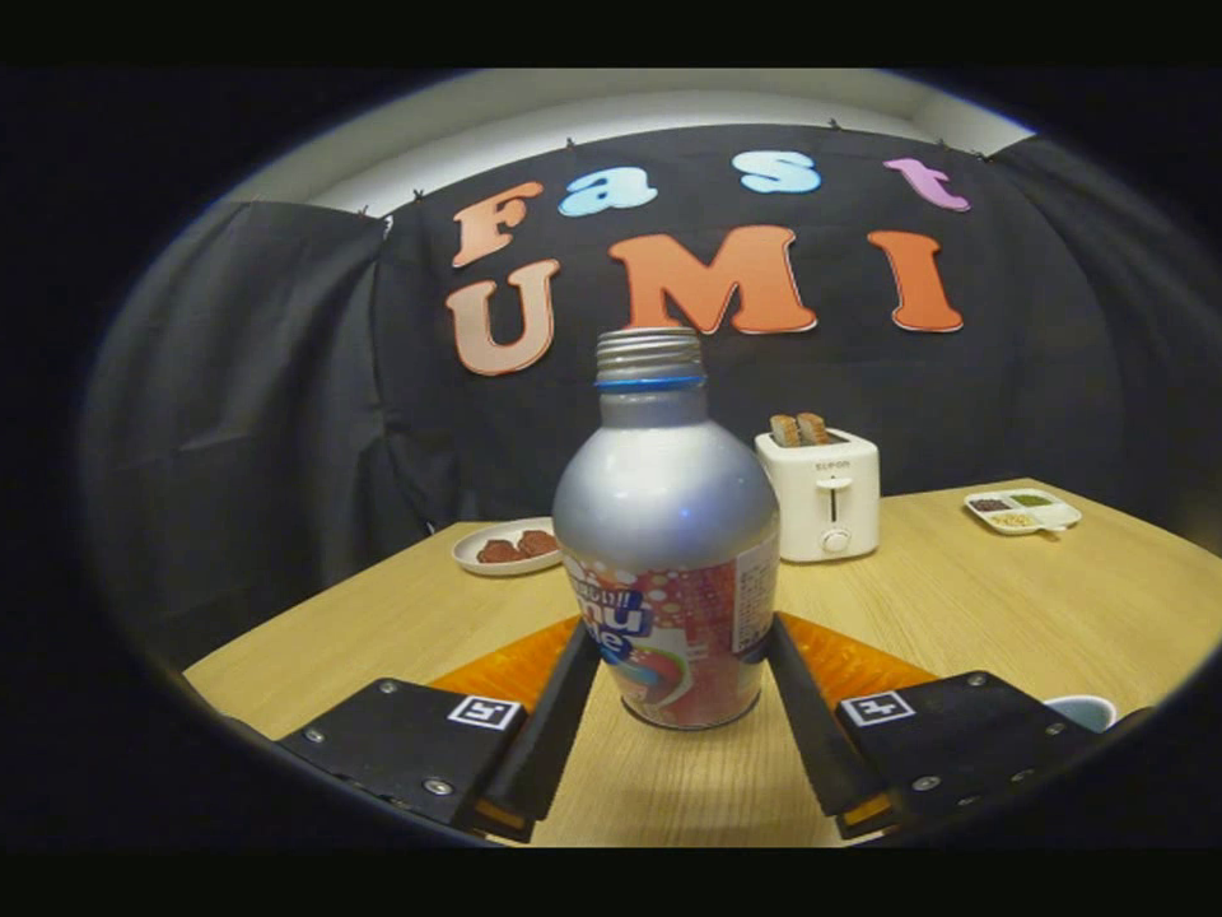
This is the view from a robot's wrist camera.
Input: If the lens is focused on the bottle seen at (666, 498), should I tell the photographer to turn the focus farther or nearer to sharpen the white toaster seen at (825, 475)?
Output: Farther
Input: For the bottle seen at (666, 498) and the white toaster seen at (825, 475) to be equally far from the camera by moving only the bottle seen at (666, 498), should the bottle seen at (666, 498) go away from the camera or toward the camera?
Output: Away from the camera
